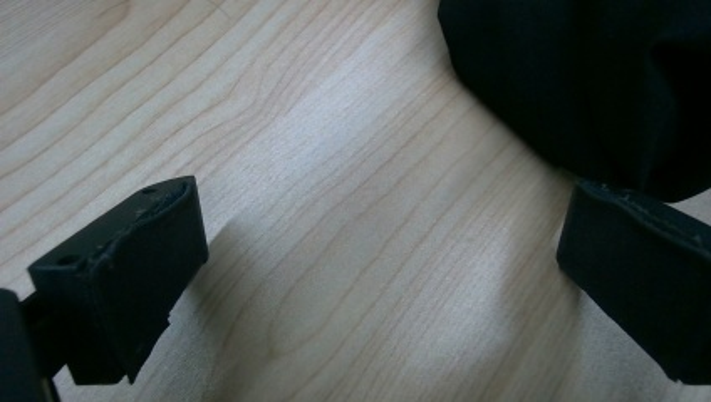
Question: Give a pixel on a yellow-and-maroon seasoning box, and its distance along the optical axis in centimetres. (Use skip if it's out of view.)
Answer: skip

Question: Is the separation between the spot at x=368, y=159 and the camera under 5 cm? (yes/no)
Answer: no

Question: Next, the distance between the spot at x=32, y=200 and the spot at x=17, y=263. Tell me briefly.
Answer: About 1.9 cm, straight-line.

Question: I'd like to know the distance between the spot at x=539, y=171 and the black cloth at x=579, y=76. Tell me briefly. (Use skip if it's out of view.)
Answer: I'd say 3.1 cm.

